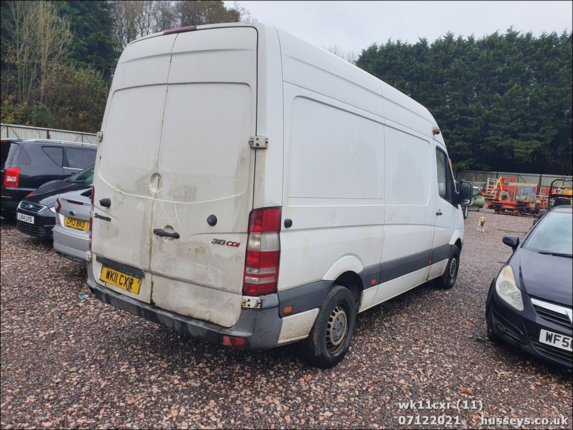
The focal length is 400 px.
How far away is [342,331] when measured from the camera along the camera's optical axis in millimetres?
3445

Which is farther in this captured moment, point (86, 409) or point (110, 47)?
point (110, 47)

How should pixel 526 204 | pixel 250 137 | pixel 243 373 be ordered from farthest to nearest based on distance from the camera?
pixel 526 204
pixel 243 373
pixel 250 137

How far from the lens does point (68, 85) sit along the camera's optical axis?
2122 cm

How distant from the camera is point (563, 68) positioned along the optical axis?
4.74ft

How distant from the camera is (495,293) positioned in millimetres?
3857

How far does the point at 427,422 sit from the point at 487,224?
14649 millimetres

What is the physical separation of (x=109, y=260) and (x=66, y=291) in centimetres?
199

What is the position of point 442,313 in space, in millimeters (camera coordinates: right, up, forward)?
(1919, -1210, 4902)

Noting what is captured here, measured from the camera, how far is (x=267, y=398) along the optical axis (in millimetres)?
2863

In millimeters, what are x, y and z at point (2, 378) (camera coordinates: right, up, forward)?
(-2085, -1200, 2934)

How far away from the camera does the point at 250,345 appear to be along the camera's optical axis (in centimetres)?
269

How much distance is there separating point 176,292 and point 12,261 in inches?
173

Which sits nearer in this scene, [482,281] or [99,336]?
[99,336]

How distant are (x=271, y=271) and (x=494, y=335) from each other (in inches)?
102

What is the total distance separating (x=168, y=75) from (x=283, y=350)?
2485 mm

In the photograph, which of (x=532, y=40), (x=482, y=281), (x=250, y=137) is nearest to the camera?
(x=532, y=40)

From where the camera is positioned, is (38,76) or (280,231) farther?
(38,76)

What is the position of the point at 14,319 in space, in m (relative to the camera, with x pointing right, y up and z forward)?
(-2.72, -1.04, 3.98)

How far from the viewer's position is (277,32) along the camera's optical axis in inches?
108

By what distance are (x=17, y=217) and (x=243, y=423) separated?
5.86 metres

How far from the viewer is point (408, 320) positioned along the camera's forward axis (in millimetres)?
4559

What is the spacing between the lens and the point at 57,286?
16.3ft
